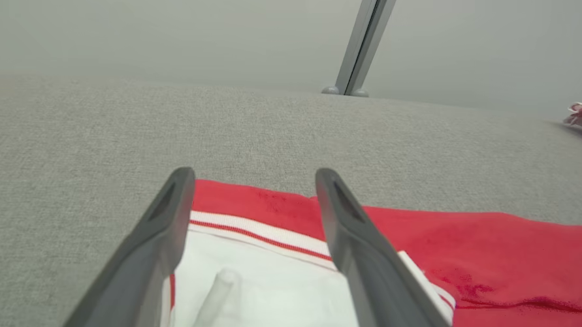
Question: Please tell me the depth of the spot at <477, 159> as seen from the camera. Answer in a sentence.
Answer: The camera is separated from the spot at <477, 159> by 333 mm.

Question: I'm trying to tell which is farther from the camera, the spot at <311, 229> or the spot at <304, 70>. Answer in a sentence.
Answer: Out of the spot at <311, 229> and the spot at <304, 70>, the one further from the camera is the spot at <304, 70>.

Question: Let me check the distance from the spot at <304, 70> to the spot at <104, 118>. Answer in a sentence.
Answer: The distance of the spot at <304, 70> from the spot at <104, 118> is about 484 mm.

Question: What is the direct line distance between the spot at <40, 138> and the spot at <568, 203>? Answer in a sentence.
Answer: The vector from the spot at <40, 138> to the spot at <568, 203> has a length of 465 mm.

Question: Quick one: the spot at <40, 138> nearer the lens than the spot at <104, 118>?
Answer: yes

